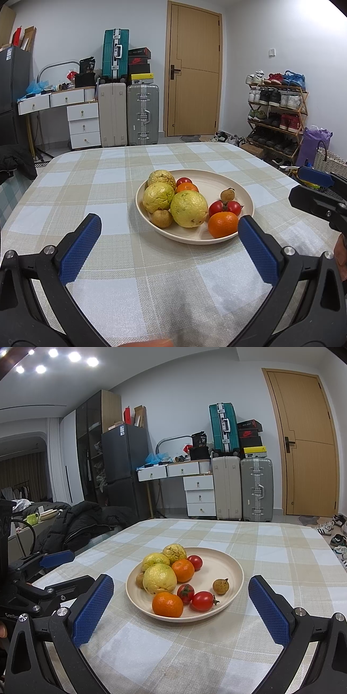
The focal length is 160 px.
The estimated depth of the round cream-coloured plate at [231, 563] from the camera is 279 millimeters.
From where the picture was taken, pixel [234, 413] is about 1604 millimeters away.
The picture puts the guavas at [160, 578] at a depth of 223 millimeters.
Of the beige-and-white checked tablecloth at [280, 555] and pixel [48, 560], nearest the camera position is pixel [48, 560].
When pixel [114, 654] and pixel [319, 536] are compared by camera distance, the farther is pixel [319, 536].
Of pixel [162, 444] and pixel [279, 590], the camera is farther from pixel [162, 444].
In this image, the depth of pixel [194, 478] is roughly 2075 millimeters.
